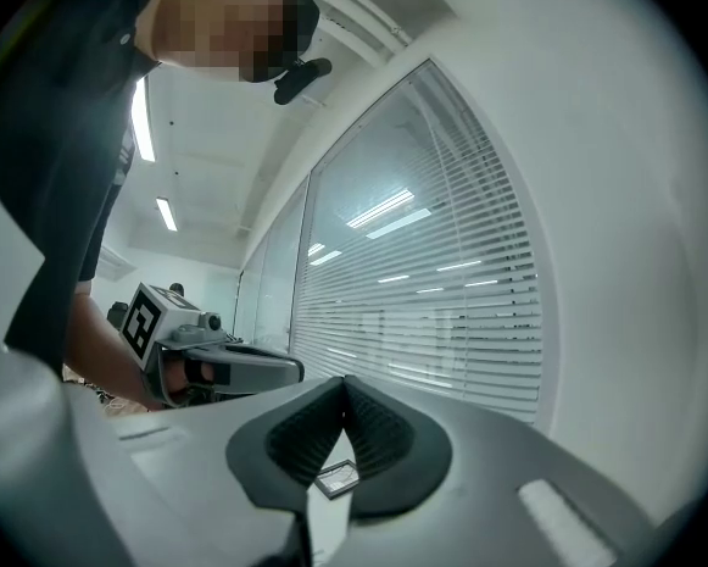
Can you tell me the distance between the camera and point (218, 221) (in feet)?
12.913

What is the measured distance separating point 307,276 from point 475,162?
918mm

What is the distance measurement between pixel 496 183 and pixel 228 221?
521.1 centimetres

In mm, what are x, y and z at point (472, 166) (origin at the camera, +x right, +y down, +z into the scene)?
(332, -325, 419)

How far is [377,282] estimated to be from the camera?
0.622 metres

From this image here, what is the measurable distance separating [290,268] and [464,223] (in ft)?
3.627

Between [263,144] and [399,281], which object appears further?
[263,144]

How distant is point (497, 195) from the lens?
1.195ft

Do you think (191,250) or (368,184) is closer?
(368,184)

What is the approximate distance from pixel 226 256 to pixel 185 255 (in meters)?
1.157

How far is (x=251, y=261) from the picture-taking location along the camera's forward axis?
10.126 ft

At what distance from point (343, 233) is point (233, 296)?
5068 mm

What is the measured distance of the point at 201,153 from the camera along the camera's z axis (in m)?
2.041

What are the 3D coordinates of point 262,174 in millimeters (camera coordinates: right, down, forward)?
(-1579, -1909, 2743)

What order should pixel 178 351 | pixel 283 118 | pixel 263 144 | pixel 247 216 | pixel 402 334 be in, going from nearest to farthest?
pixel 178 351, pixel 402 334, pixel 283 118, pixel 263 144, pixel 247 216

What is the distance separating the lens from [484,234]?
385 millimetres

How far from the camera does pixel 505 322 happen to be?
0.324 meters

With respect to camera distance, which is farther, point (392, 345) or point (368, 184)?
point (368, 184)

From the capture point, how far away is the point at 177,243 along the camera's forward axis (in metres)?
3.831

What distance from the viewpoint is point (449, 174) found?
1.555 feet

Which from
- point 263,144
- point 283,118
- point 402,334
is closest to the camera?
point 402,334

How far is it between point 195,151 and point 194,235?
3.036m

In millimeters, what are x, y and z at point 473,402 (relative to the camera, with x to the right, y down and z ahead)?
(265, 261, 327)
